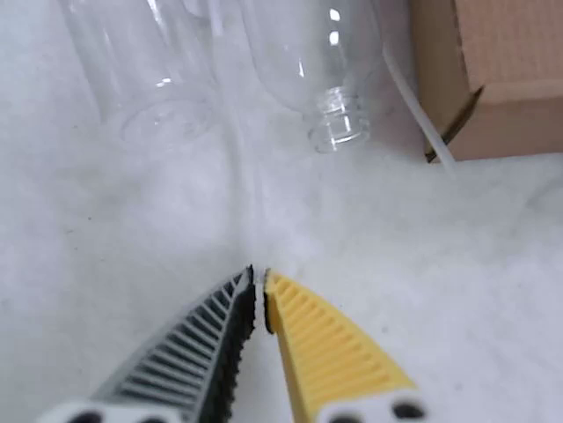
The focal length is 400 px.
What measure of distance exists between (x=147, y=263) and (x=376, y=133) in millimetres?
117

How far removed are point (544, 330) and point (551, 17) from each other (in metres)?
0.121

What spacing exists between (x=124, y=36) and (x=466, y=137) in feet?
0.468

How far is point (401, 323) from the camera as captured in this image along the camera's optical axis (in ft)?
0.556

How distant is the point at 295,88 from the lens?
0.175 meters

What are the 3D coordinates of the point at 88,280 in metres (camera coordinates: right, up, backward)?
(-0.084, -0.032, -0.180)

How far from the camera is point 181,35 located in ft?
0.587

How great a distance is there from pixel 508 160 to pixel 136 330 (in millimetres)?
177

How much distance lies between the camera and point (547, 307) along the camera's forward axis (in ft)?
0.541

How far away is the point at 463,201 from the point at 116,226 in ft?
0.502

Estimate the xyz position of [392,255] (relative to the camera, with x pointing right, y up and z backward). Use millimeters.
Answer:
(51, -20, -172)

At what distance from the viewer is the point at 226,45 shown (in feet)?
0.608

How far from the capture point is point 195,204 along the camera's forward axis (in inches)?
7.11

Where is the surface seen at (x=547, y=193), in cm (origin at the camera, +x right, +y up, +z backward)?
(11.5, 0.7, -16.9)

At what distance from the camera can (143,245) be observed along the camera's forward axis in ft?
0.590

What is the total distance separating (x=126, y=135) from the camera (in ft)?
0.600

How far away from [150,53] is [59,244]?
0.095m

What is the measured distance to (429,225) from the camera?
0.172m
